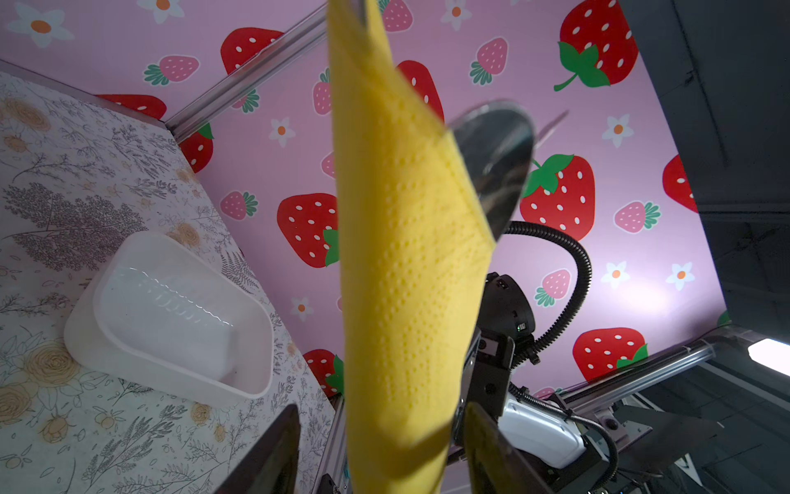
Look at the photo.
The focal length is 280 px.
Operator: camera to the white oblong dish at (140, 367) distance pls
(Unit: cm)
Robot: ~28.5 cm
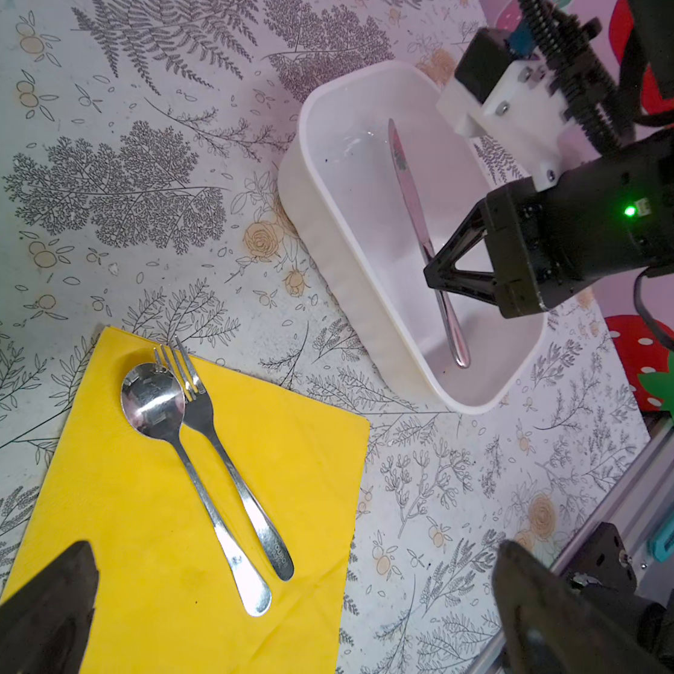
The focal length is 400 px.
Operator: camera to the spoon at (152, 402) distance pls
(Unit: cm)
Robot: ~22.9 cm
